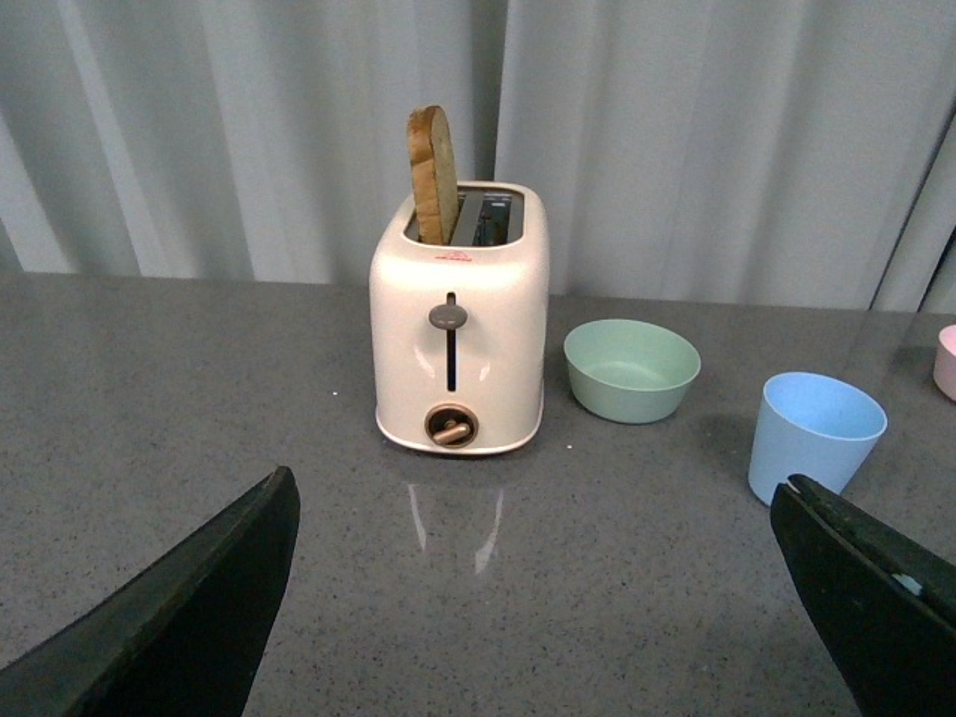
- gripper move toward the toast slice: 4.2 cm to the left, 0.1 cm up and 37.2 cm forward
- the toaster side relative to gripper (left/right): Left
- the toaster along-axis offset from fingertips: 27.3 cm
